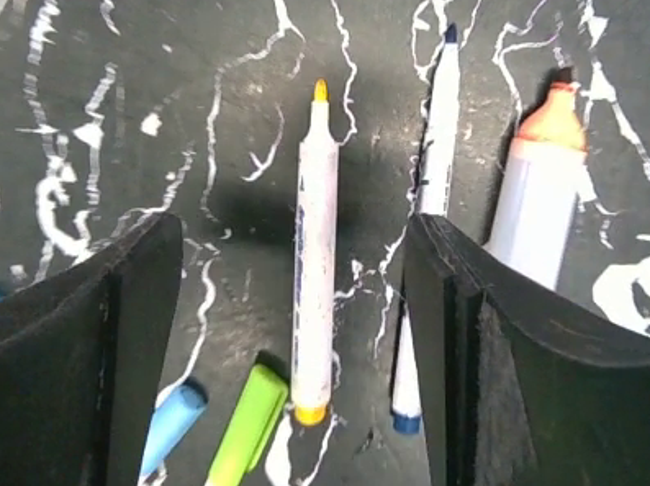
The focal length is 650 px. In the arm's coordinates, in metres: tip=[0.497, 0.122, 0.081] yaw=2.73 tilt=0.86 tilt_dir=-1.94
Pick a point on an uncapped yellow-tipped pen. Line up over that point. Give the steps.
Uncapped yellow-tipped pen: at (315, 246)
Going straight down, the gripper lands at: (306, 200)
Offset right in the image ~ 0.002 m
Offset up in the image ~ -0.014 m
Image right, in the arm's axes = (cos(yaw), sin(yaw)) = (cos(2.73), sin(2.73)) = (-0.916, 0.400)
Image up, in the arm's axes = (-sin(yaw), cos(yaw)) = (-0.400, -0.916)
Move = offset right * image right + offset up * image up = 0.002 * (-0.916, 0.400) + (-0.014) * (-0.400, -0.916) = (0.004, 0.014) m
Target = tip + move = (0.497, 0.122) + (0.004, 0.014) = (0.501, 0.136) m
Distance to move = sqrt(0.004**2 + 0.014**2) = 0.015 m
Lined up before moving (within 0.02 m)? 0.015 < 0.02, so yes
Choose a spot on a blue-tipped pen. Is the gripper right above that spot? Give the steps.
Blue-tipped pen: at (433, 146)
Going straight down, the gripper lands at: (306, 200)
Offset right in the image ~ 0.040 m
Offset up in the image ~ 0.018 m
Image right, in the arm's axes = (cos(yaw), sin(yaw)) = (cos(2.73), sin(2.73)) = (-0.916, 0.400)
Image up, in the arm's axes = (-sin(yaw), cos(yaw)) = (-0.400, -0.916)
Move = offset right * image right + offset up * image up = 0.040 * (-0.916, 0.400) + 0.018 * (-0.400, -0.916) = (-0.044, 0.000) m
Target = tip + move = (0.497, 0.122) + (-0.044, 0.000) = (0.453, 0.122) m
Distance to move = sqrt((-0.044)**2 + 0.000**2) = 0.044 m
Lined up (within 0.02 m)? 0.044 >= 0.02, so no
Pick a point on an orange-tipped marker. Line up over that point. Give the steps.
Orange-tipped marker: at (541, 193)
Going straight down, the gripper lands at: (306, 200)
Offset right in the image ~ 0.074 m
Offset up in the image ~ 0.004 m
Image right, in the arm's axes = (cos(yaw), sin(yaw)) = (cos(2.73), sin(2.73)) = (-0.916, 0.400)
Image up, in the arm's axes = (-sin(yaw), cos(yaw)) = (-0.400, -0.916)
Move = offset right * image right + offset up * image up = 0.074 * (-0.916, 0.400) + 0.004 * (-0.400, -0.916) = (-0.069, 0.026) m
Target = tip + move = (0.497, 0.122) + (-0.069, 0.026) = (0.428, 0.148) m
Distance to move = sqrt((-0.069)**2 + 0.026**2) = 0.074 m
Lined up before moving (within 0.02 m)? 0.074 >= 0.02, so no
